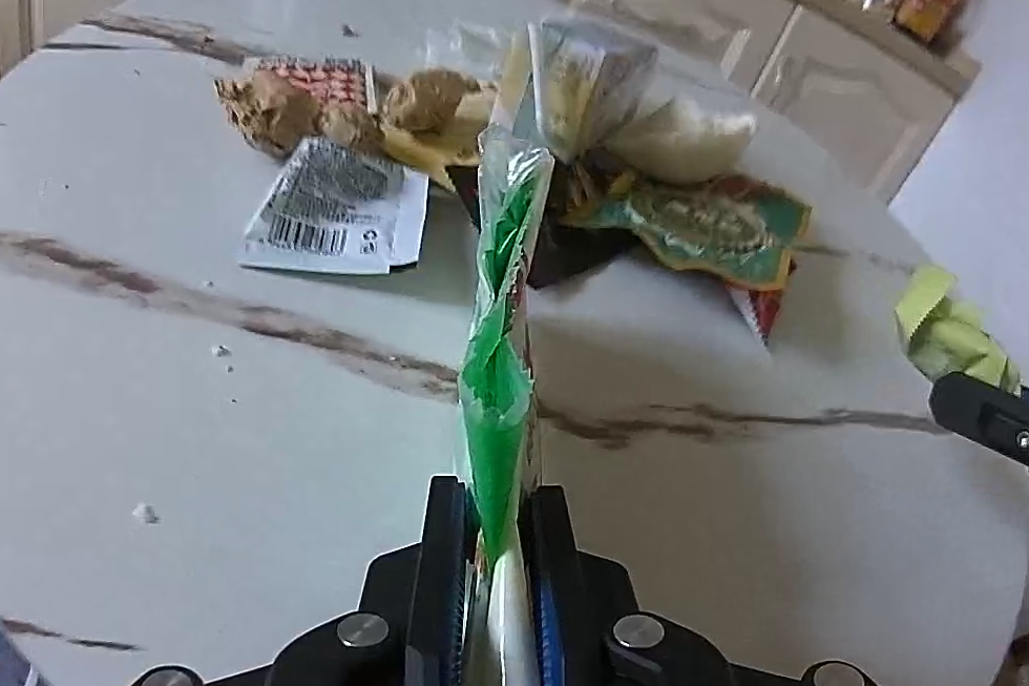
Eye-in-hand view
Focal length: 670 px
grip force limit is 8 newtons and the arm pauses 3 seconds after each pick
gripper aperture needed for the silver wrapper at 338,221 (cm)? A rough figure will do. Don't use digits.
seven centimetres
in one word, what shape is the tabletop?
round
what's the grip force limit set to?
8 newtons
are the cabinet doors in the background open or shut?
they're shut
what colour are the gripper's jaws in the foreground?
mostly black
